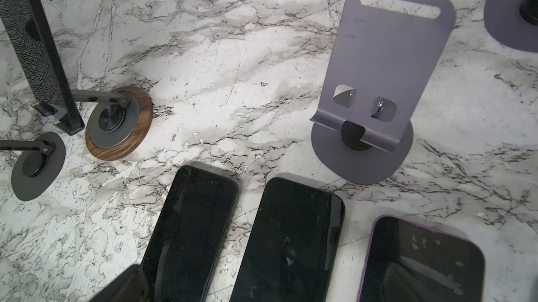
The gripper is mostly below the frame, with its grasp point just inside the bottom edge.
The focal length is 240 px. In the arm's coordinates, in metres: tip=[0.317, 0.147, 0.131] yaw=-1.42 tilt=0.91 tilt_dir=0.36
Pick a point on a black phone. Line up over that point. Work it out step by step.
Black phone: pixel (180, 258)
Going straight down, the gripper lands at: (303, 272)
Error right in the image ≈ -0.112 m
Error up in the image ≈ 0.008 m
Image right, in the arm's axes = (cos(yaw), sin(yaw)) = (cos(-1.42), sin(-1.42)) = (0.150, -0.989)
Image up, in the arm's axes = (-sin(yaw), cos(yaw)) = (0.989, 0.150)
Move = error right × image right + error up × image up = -0.112 × (0.150, -0.989) + 0.008 × (0.989, 0.150) = (-0.009, 0.112) m
New position = tip + move = (0.317, 0.147) + (-0.009, 0.112) = (0.308, 0.259) m
Distance to move = √((-0.009)² + 0.112²) = 0.112 m
Lined up to begin with (within 0.02 m)? 0.112 ≥ 0.02, so no
